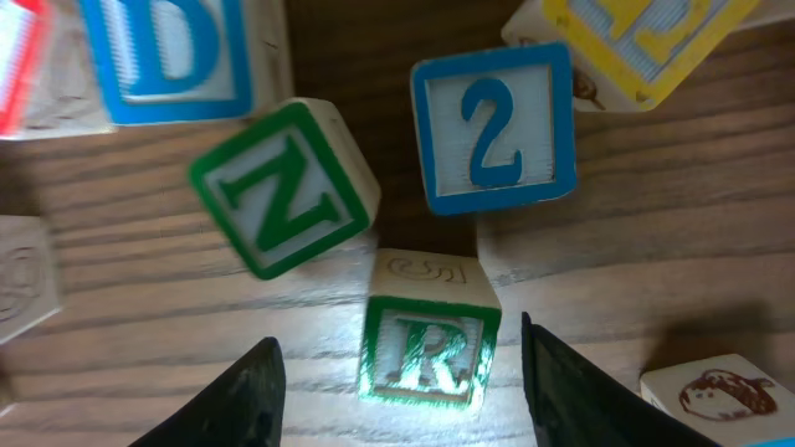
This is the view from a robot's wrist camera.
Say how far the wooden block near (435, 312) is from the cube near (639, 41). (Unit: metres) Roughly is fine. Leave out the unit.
0.07
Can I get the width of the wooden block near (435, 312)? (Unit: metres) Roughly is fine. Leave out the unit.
0.03
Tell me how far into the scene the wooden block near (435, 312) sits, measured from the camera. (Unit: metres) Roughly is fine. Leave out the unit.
0.09
